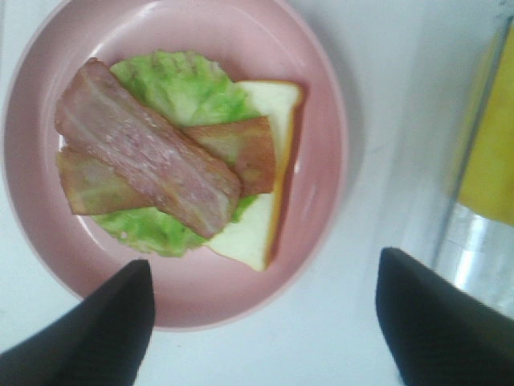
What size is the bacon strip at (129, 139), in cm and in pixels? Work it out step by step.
Physical span ≈ 12.5 cm
Edge pixels: (67, 88), (228, 220)
Span in the image = sqrt((228 - 67)^2 + (220 - 88)^2) = 208 px
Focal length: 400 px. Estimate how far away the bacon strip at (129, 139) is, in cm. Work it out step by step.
Depth = focal length * physical span / span in the image = 400 * 12.5 / 208 = 24.0 cm
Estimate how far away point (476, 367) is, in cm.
7.1
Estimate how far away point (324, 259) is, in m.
0.25
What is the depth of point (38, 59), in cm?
24.3
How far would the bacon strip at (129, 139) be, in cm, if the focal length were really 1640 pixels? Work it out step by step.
Depth = focal length * physical span / span in the image = 1640 * 12.5 / 208 = 98.6 cm
